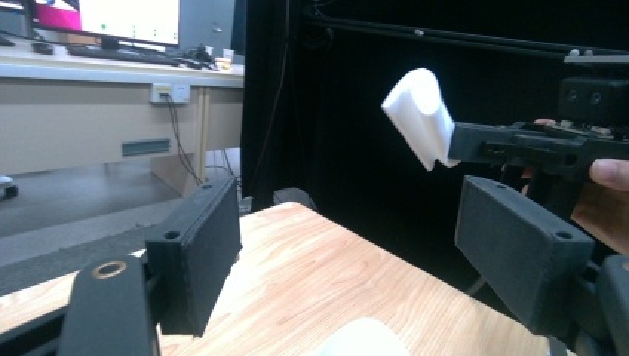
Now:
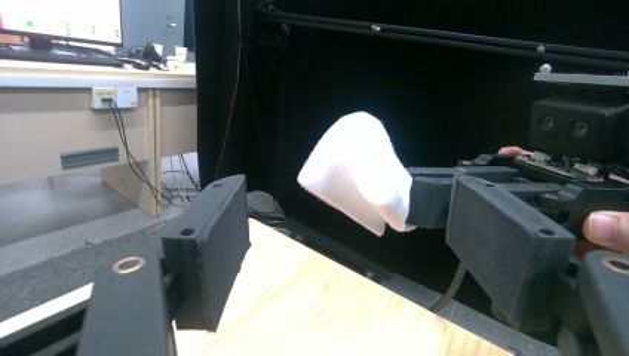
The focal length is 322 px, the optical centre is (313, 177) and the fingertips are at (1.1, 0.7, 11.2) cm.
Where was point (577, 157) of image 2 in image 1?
[594, 122]
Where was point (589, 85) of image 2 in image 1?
[605, 64]
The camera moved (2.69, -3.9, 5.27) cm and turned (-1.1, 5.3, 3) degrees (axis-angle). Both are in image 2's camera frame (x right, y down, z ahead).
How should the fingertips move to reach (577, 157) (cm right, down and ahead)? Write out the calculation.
Match in image 1: (594, 122)
Lens distortion: small
Corrected for the turn = (594, 122) rotated by (1.1, -5.3, -3) degrees = (543, 107)
Parallax in y = 107 - 157 = -50 px
Pixels from centre = 107 - 177 = -70 px
Depth = (focal length * move down - pixels from centre * move ahead) / parallax = (322 * (-3.9) - (-70) * 5.27) / (-50) = (-1255.8 - (-368.9)) / (-50) = -886.9 / (-50) = 17.7 cm
Right of the camera: about 14.7 cm
Down from the camera: about -1.1 cm
Offset = (right, down, depth) - fingertips = (14.7, -1.1, 17.7) - (1.1, 0.7, 11.2) = (13.6, -1.8, 6.5) cm
Is that point where the fingertips would close? no
